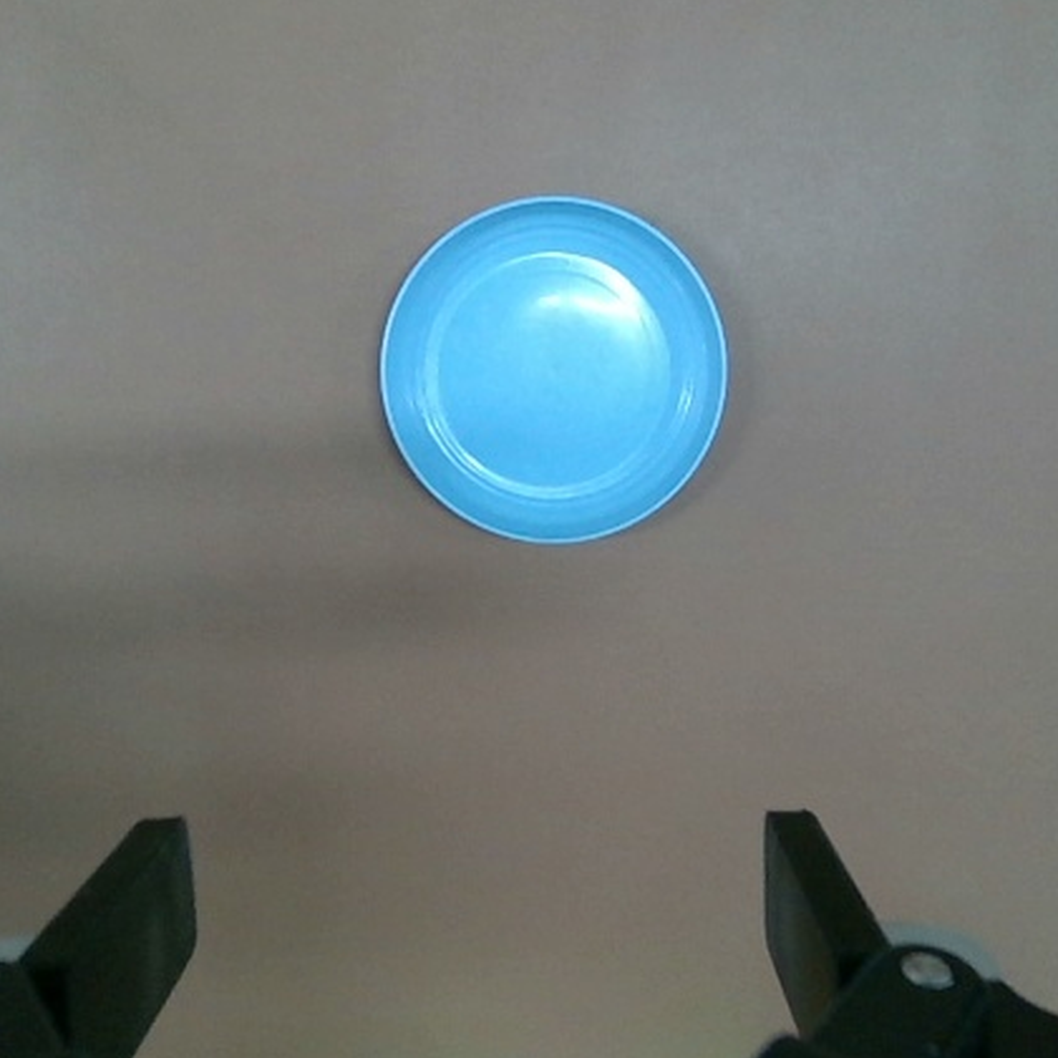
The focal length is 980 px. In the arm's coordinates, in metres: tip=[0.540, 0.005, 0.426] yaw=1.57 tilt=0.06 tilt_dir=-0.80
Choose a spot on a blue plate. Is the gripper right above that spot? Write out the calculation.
Blue plate: pixel (552, 343)
Where the gripper would land: (550, 460)
Offset right in the picture ≈ 0.002 m
Offset up in the picture ≈ 0.069 m
Picture right, in the arm's axes = (cos(yaw), sin(yaw)) = (cos(1.57), sin(1.57)) = (0.001, 1.000)
Picture up, in the arm's axes = (-sin(yaw), cos(yaw)) = (-1.000, 0.001)
Move = offset right × picture right + offset up × picture up = 0.002 × (0.001, 1.000) + 0.069 × (-1.000, 0.001) = (-0.069, 0.002) m
Target = tip + move = (0.540, 0.005) + (-0.069, 0.002) = (0.471, 0.007) m
Length of the move = √((-0.069)² + 0.002²) = 0.069 m
Lined up (within 0.02 m)? 0.069 ≥ 0.02, so no
